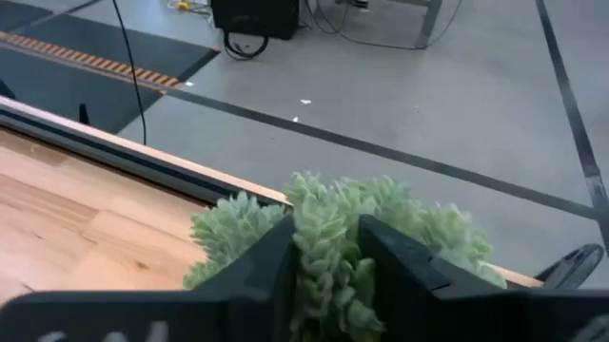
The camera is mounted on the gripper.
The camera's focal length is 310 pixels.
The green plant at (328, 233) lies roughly 1.1 cm from the fingertips.
